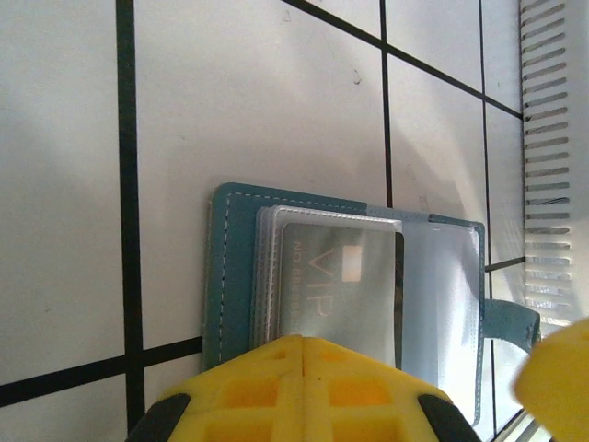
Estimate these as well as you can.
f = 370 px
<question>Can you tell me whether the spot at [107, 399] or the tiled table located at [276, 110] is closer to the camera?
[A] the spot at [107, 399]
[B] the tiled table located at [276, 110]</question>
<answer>A</answer>
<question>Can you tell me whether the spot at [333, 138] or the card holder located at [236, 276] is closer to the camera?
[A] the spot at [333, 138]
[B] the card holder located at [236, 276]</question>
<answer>B</answer>
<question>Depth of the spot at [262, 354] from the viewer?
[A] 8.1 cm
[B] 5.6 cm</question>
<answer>A</answer>
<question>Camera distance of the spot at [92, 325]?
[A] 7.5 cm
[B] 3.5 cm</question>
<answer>A</answer>
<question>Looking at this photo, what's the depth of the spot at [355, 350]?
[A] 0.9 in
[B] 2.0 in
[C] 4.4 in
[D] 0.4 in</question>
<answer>C</answer>
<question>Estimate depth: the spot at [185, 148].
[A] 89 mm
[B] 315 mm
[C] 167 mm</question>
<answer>A</answer>
